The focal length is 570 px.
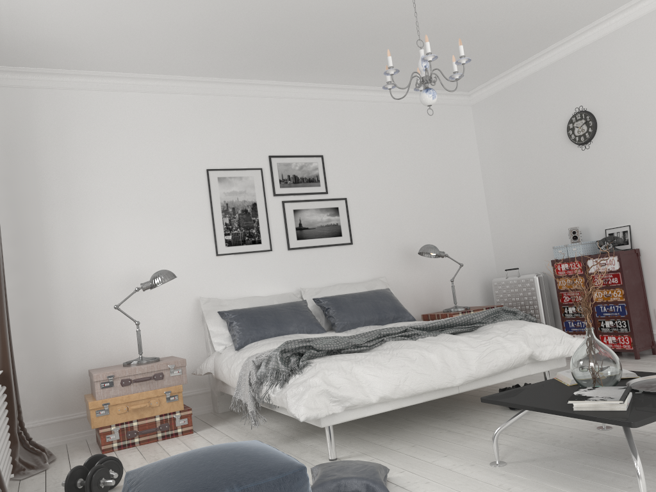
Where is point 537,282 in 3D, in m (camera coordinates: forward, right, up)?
(5.81, 2.15, -0.37)

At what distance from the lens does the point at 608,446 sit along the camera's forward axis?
8.97ft

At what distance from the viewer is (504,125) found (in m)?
6.36

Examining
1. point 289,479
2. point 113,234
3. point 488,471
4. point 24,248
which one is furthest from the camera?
point 113,234

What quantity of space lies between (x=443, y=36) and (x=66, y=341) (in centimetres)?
412

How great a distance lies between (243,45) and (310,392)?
3.08 metres

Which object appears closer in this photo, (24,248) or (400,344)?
(400,344)

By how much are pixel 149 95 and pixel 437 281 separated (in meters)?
3.50

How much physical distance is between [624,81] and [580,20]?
0.67 meters

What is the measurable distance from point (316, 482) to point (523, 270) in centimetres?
451

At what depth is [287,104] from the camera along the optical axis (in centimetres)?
572

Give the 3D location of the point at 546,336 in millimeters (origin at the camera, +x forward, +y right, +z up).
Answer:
(3739, 1440, -597)

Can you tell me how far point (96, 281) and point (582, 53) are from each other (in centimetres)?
488

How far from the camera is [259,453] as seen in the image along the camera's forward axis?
76.0 inches

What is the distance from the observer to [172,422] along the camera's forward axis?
4165mm

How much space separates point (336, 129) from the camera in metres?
5.94

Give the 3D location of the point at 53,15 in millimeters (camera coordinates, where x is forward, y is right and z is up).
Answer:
(3888, -1879, 1580)

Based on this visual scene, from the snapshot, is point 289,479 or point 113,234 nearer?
point 289,479

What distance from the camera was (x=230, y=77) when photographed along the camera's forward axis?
535cm

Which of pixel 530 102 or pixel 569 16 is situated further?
pixel 530 102

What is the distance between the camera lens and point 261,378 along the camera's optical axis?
3.43 metres

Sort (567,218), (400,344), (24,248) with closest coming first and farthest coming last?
(400,344) → (24,248) → (567,218)

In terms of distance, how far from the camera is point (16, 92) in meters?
4.64
